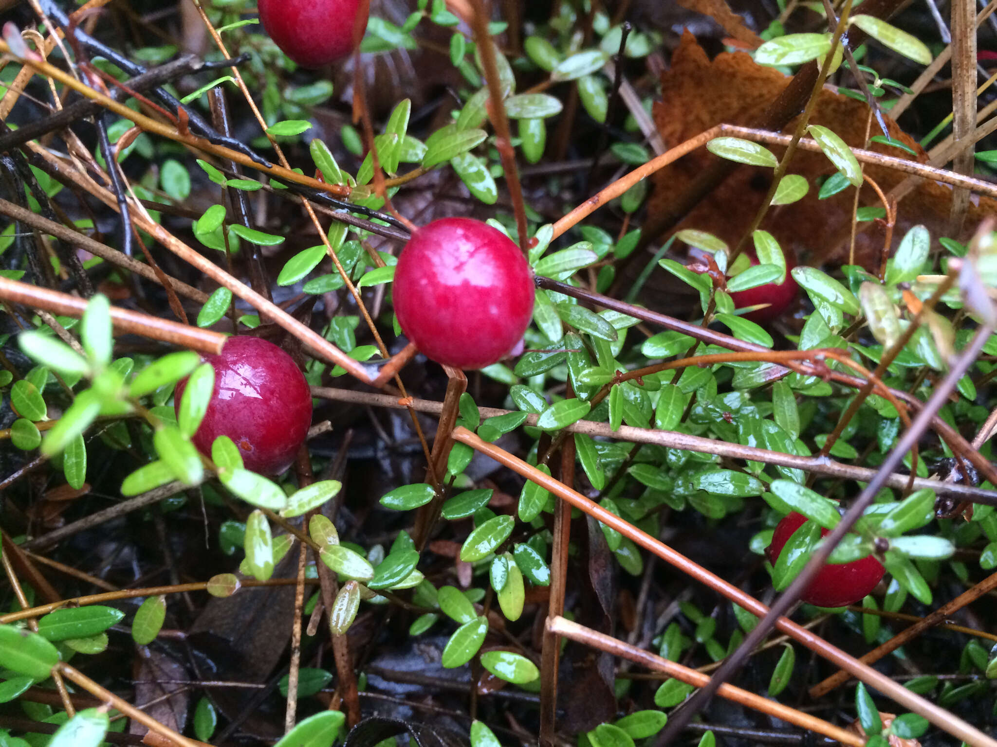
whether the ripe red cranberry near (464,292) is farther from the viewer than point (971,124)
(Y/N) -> N
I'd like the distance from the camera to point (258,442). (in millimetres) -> 120 mm
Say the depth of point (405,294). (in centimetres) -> 10.3 cm
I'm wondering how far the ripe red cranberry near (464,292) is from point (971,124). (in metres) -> 0.091 m
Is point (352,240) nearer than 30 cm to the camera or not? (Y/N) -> Y
